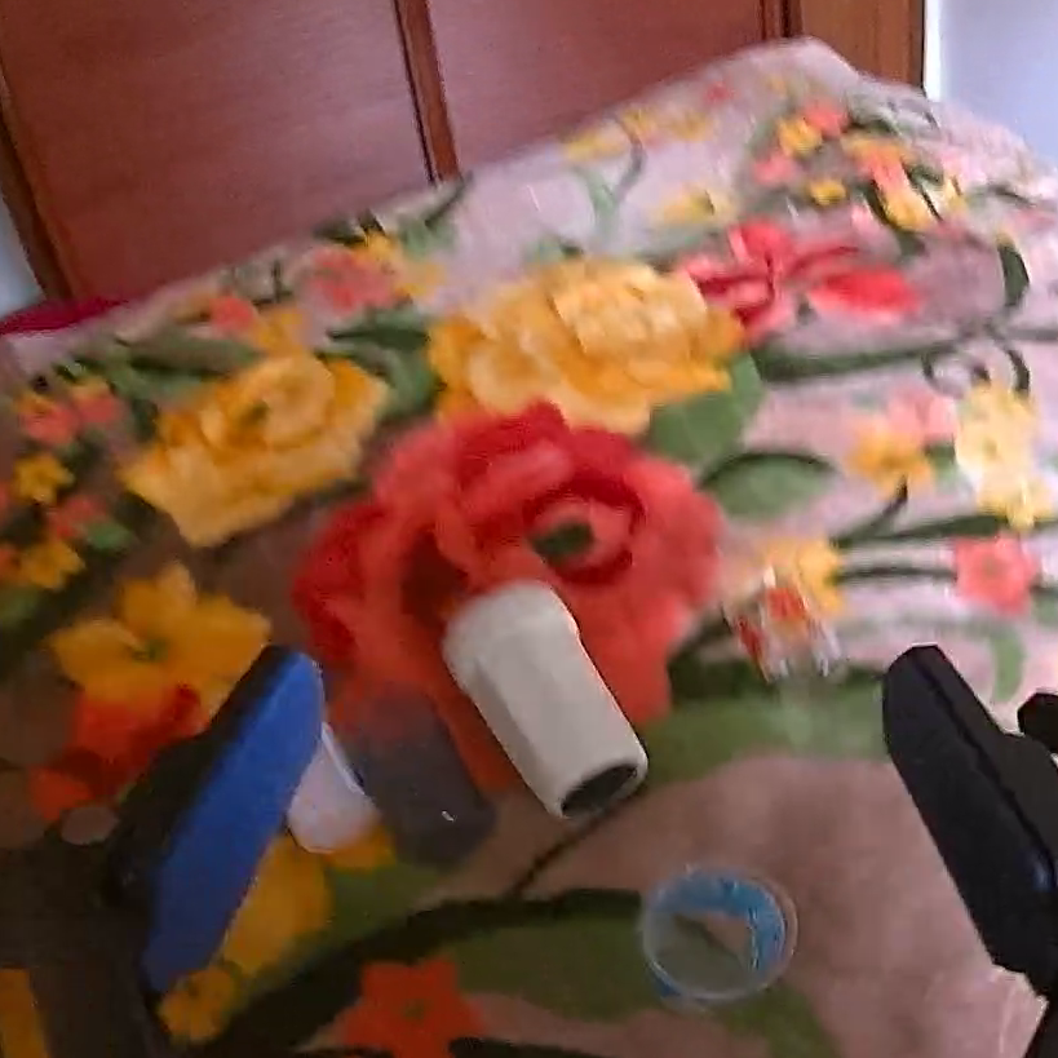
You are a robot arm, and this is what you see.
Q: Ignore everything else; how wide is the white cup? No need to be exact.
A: 71 mm
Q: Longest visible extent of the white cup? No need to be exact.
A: 148 mm
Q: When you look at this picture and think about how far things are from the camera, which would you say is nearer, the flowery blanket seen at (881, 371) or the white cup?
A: the white cup
